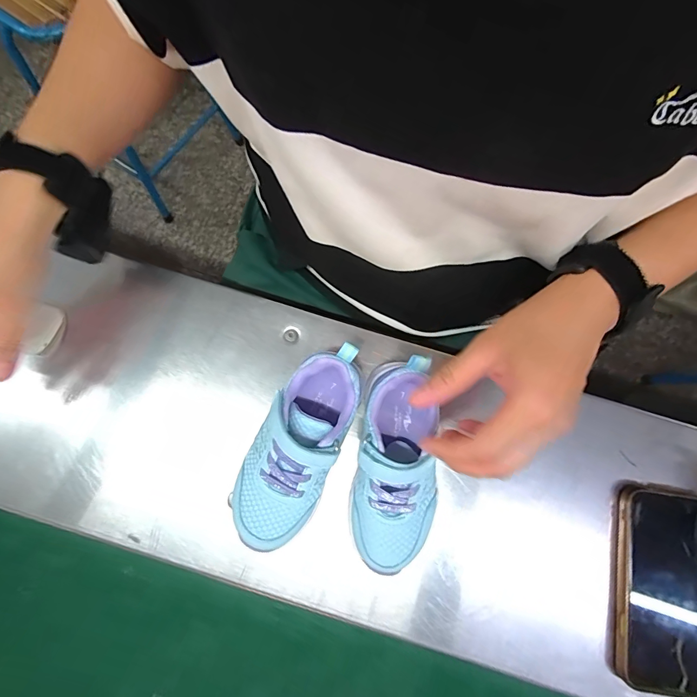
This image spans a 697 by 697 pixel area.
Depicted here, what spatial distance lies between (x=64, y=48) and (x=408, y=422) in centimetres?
39.1

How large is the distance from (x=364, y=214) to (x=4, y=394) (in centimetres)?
35.3

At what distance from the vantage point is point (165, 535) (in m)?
0.33

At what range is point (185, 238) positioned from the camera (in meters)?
1.15

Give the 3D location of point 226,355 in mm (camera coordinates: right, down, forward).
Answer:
(-111, 6, 350)

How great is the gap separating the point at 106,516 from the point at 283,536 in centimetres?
15.8

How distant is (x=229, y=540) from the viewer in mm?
325

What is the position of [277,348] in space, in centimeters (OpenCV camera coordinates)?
(-6.6, 0.0, 35.8)

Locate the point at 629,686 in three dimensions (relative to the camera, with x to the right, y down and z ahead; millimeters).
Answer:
(224, 269, 308)

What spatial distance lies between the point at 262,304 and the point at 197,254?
88.3 centimetres

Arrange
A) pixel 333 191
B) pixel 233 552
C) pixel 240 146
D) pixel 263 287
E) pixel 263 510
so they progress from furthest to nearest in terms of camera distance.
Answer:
pixel 240 146 > pixel 263 287 > pixel 233 552 > pixel 263 510 > pixel 333 191

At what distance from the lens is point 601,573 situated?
0.34 metres

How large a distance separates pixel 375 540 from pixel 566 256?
241mm

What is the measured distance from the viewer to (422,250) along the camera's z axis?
28.0cm

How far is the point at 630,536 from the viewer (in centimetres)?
32.3

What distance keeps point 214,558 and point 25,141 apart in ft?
1.12

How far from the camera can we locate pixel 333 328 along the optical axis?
1.194 feet

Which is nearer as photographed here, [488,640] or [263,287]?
[488,640]

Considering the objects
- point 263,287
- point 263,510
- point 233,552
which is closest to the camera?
point 263,510

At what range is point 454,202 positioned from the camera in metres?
0.23

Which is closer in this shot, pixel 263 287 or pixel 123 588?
pixel 123 588

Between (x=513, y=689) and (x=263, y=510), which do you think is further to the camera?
(x=513, y=689)

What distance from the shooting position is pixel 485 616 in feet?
1.04
